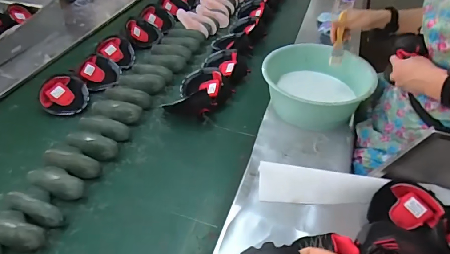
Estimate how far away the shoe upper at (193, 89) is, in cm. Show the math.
Edge pixels: (217, 68), (178, 114)
Physical size ≈ 18.5 cm
Size in the image = √((217 − 178)² + (114 − 68)²) = 60 px
Focal length ≈ 340 px
Depth = focal length × physical size ÷ size in the image = 340 × 18.5 ÷ 60 = 104.8 cm
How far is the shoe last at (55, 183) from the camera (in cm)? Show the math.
Edge pixels: (32, 170), (82, 196)
Physical size ≈ 13.2 cm
Size in the image = √((82 − 32)² + (196 − 170)²) = 56 px
Depth = focal length × physical size ÷ size in the image = 340 × 13.2 ÷ 56 = 80.1 cm
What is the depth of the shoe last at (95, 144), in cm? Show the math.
Edge pixels: (68, 134), (117, 154)
Physical size ≈ 13.9 cm
Size in the image = √((117 − 68)² + (154 − 134)²) = 53 px
Depth = focal length × physical size ÷ size in the image = 340 × 13.9 ÷ 53 = 89.2 cm
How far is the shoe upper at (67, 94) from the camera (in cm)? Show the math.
Edge pixels: (38, 95), (89, 95)
Physical size ≈ 15.5 cm
Size in the image = 89 − 38 = 51 px
Depth = focal length × physical size ÷ size in the image = 340 × 15.5 ÷ 51 = 103.3 cm
